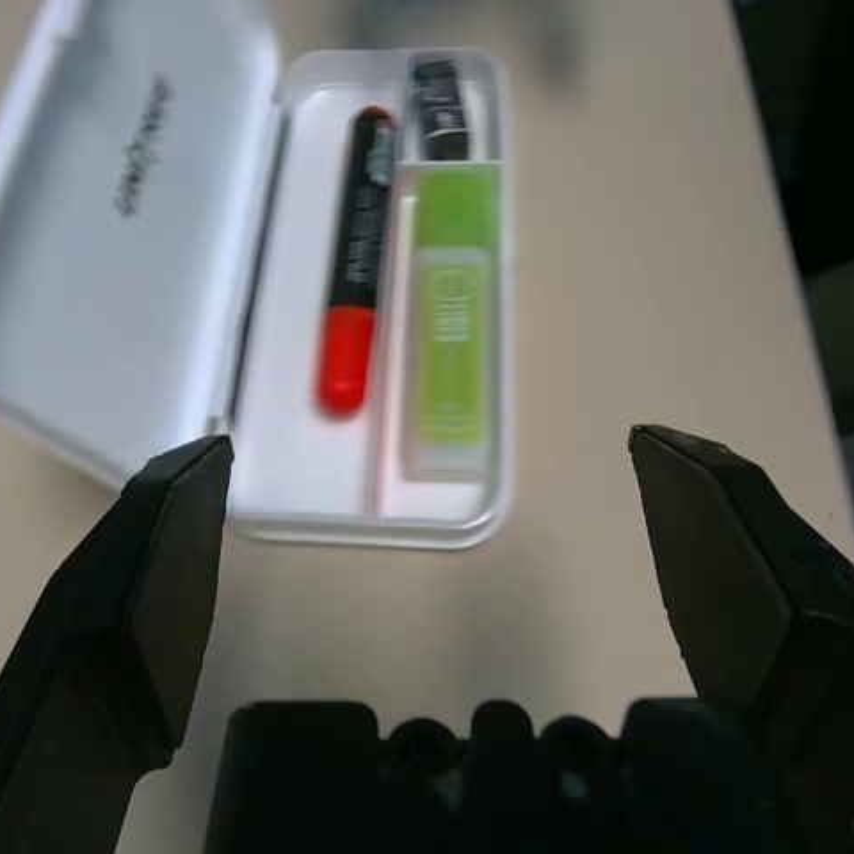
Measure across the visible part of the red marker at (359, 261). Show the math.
Real size: about 1.5 cm
Edges: (335, 258), (379, 264)
Size in the image = sqrt((379 - 335)^2 + (264 - 258)^2) = 44 px
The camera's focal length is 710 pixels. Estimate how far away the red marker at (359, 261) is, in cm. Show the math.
Depth = focal length * real size / size in the image = 710 * 1.5 / 44 = 24.2 cm
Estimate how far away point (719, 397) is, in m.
0.219
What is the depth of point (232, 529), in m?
0.205
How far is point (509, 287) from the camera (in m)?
0.240
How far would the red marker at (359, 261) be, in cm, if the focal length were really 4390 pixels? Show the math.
Depth = focal length * real size / size in the image = 4390 * 1.5 / 44 = 149.7 cm
